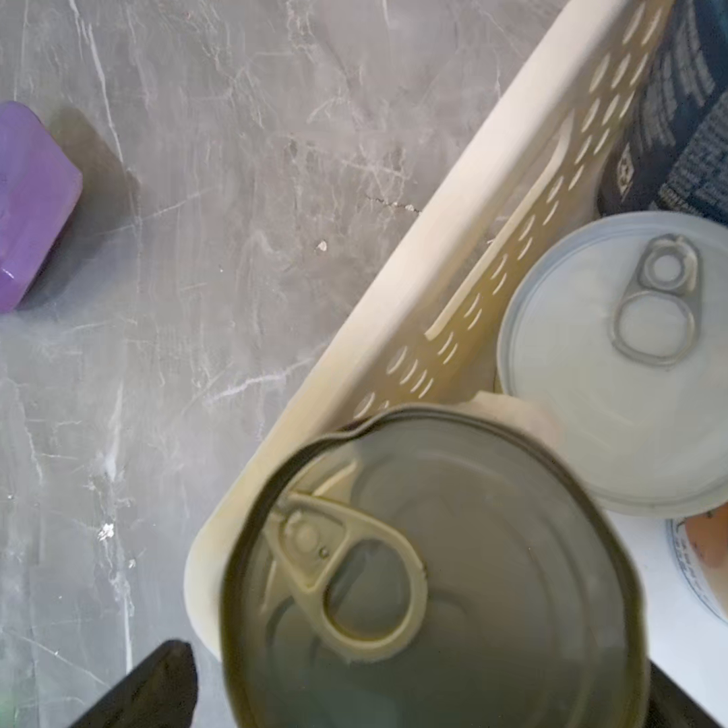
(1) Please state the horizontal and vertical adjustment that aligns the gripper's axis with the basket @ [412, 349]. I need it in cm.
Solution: 0.6 right and 4.3 up
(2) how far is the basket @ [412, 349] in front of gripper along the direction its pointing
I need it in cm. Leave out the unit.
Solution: 6.3
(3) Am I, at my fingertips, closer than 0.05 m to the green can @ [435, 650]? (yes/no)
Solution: yes
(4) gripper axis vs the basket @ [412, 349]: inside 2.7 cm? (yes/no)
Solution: no
